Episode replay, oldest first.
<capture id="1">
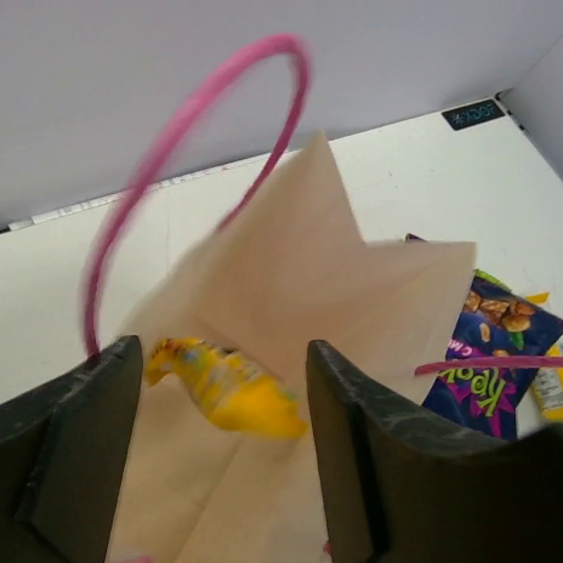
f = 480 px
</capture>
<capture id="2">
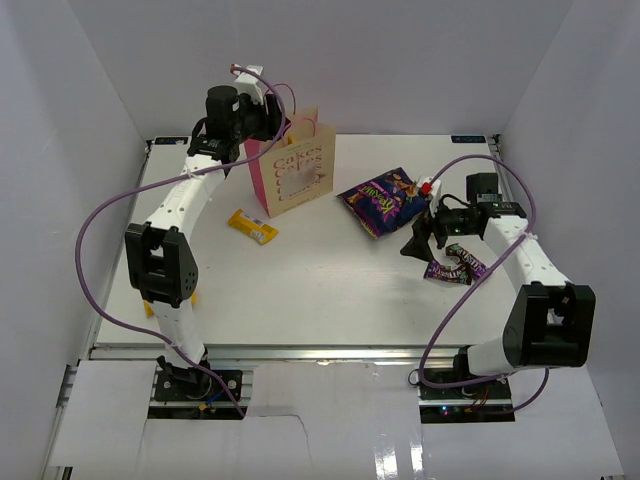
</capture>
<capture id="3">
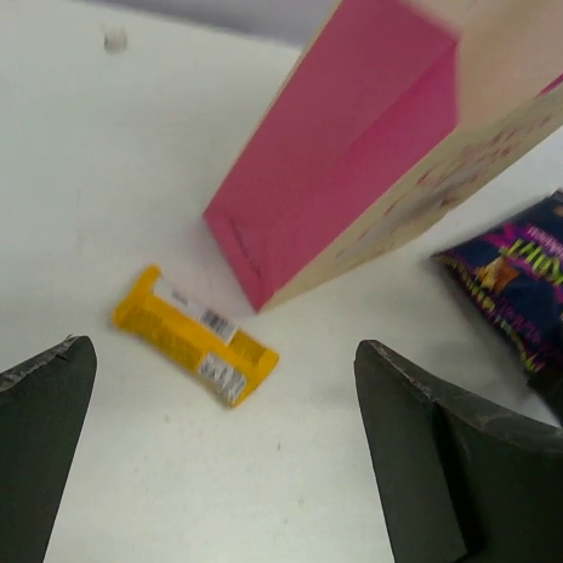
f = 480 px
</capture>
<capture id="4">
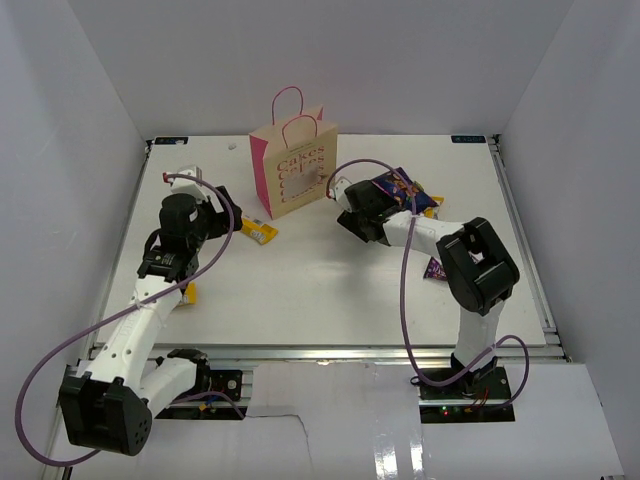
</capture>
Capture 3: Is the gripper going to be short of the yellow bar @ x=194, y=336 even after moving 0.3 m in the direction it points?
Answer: no
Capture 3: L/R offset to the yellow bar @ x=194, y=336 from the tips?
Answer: left: 0.032 m
